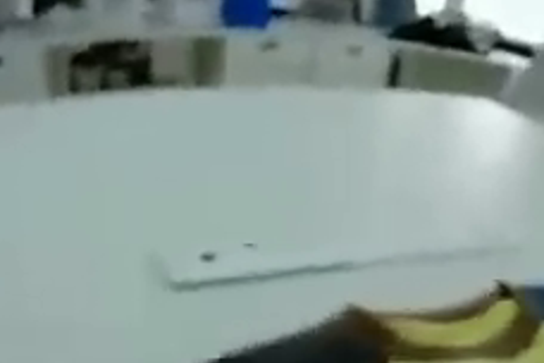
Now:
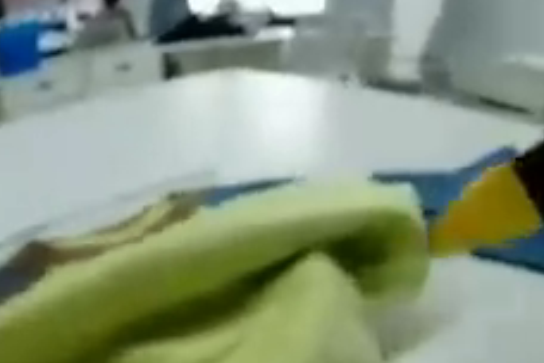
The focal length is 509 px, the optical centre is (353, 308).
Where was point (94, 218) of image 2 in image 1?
[401, 277]
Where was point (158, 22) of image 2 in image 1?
[385, 12]
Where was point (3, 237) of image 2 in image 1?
[287, 262]
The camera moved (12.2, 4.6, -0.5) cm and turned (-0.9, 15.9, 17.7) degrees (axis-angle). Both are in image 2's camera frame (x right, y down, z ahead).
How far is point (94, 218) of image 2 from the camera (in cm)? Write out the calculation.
Match in image 1: (401, 277)
Lens distortion: too large to triangulate
Depth ~ 34.0 cm
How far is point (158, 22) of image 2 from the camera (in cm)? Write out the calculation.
Match in image 1: (385, 12)
Lens distortion: too large to triangulate
Depth ~ 385.5 cm
